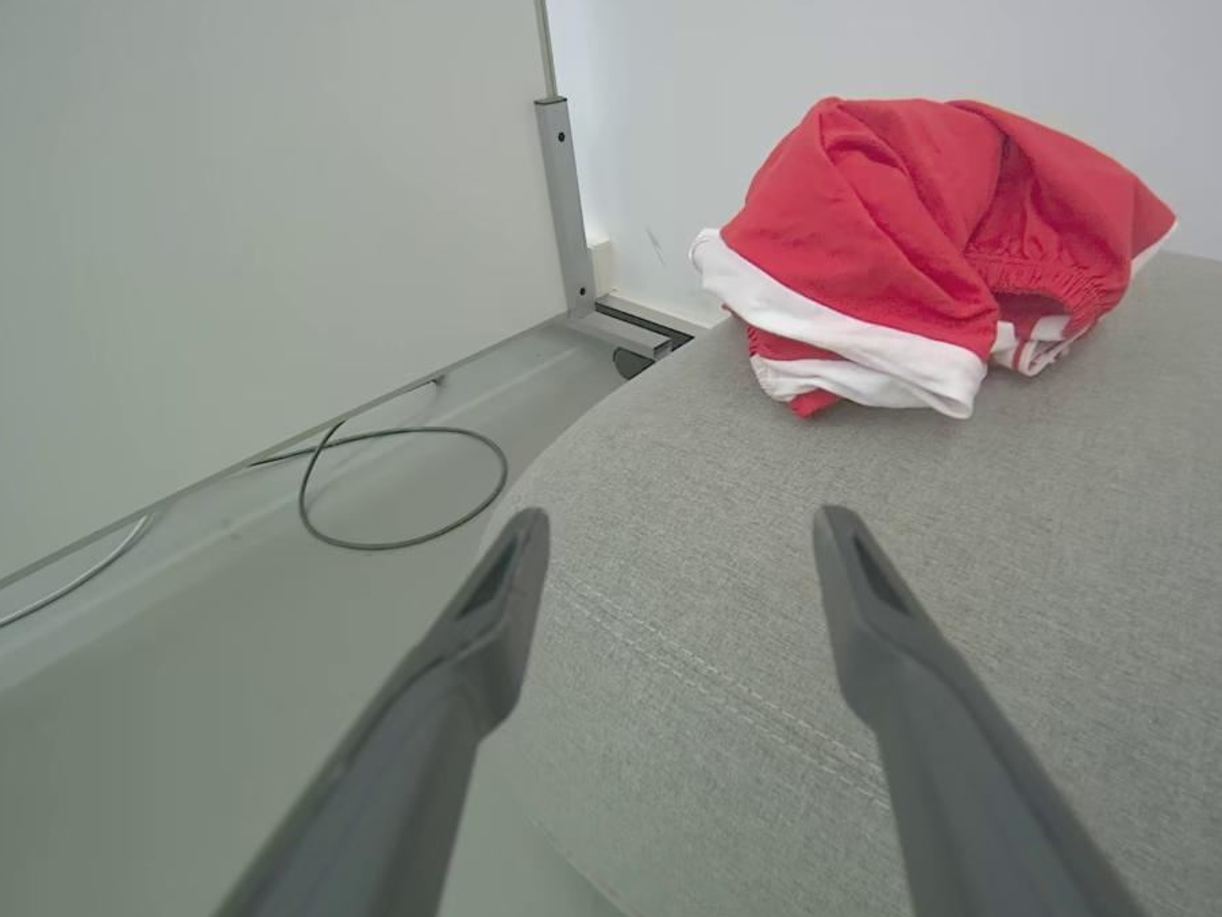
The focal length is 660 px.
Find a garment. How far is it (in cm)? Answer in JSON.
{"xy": [940, 239], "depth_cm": 25.7}
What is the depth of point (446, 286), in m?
0.86
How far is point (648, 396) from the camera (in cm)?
34.7
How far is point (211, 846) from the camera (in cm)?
48.0
